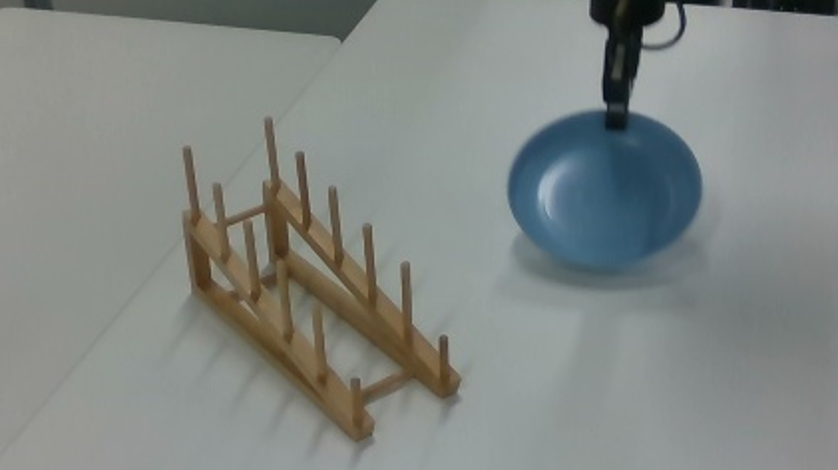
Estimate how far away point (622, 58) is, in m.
1.23
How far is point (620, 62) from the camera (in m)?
1.23
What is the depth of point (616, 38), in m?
1.22
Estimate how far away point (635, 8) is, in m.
1.20
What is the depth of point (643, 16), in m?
1.21
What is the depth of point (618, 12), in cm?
120.5
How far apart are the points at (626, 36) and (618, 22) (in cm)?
1.7
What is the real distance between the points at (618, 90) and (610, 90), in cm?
0.8
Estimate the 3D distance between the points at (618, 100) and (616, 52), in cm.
5.8
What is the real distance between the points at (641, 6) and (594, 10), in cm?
5.0
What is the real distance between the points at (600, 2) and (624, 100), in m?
0.11
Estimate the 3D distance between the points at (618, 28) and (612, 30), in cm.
0.7
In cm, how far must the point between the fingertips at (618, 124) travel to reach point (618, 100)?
6.0
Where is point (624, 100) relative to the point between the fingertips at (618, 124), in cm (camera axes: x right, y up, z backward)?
-0.8, 1.6, 5.8
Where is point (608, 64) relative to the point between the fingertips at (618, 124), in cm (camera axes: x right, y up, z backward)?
-2.6, 5.2, 6.2
